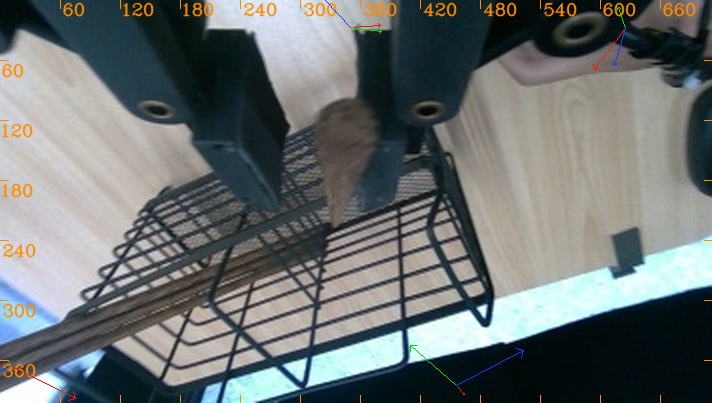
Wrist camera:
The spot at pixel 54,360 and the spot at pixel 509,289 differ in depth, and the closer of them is the spot at pixel 54,360.
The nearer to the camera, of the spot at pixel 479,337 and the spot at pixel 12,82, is the spot at pixel 12,82.
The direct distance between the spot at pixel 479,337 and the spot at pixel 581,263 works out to 108.0cm.
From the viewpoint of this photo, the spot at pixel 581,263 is 35.6cm away.
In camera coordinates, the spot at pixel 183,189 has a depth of 27.8cm.
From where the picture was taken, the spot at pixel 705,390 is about 83.8cm away.
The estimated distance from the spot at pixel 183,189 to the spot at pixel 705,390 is 107.5cm.
